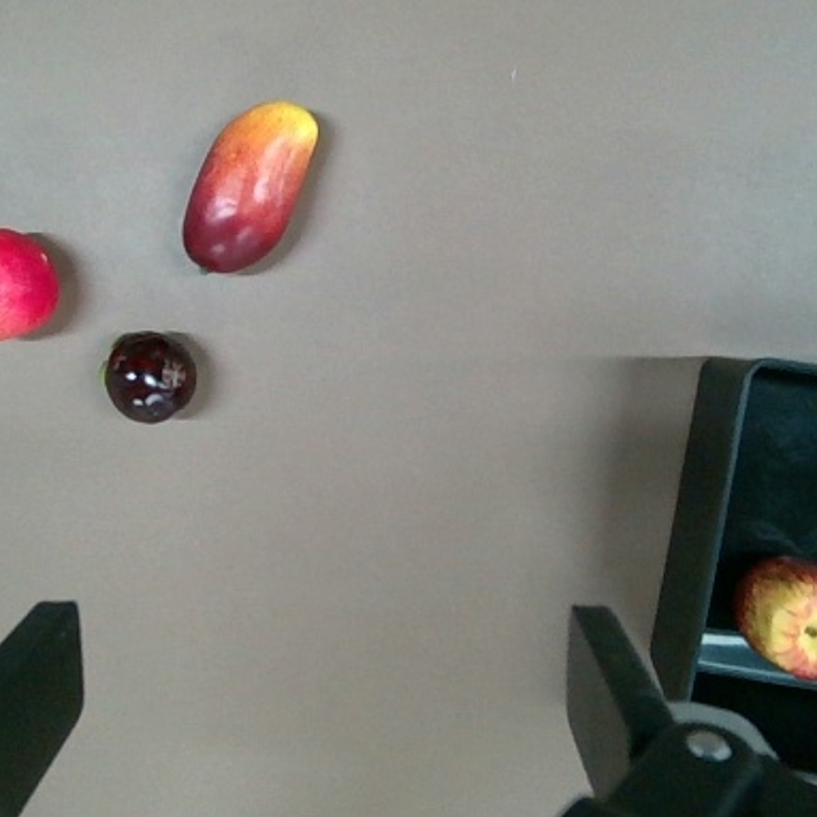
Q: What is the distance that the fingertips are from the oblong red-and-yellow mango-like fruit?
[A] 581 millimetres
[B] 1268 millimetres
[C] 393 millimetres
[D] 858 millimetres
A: C
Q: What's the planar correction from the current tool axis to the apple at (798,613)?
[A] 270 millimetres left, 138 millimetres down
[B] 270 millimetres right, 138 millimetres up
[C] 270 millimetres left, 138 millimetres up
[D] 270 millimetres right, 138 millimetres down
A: D
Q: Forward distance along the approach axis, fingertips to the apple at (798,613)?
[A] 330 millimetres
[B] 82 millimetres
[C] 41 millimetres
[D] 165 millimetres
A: A
